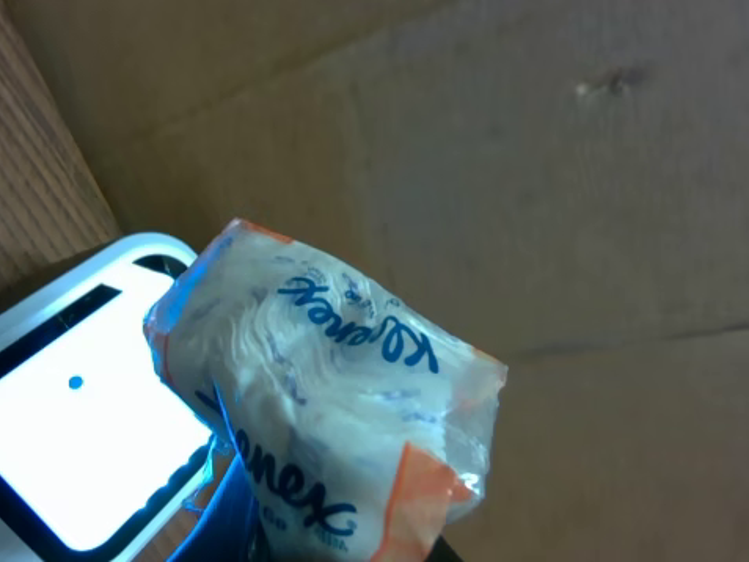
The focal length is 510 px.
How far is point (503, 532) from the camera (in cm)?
26.6
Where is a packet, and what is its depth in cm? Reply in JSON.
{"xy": [346, 396], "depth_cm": 7.2}
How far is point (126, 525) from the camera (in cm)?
15.6
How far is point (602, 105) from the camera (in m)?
0.168
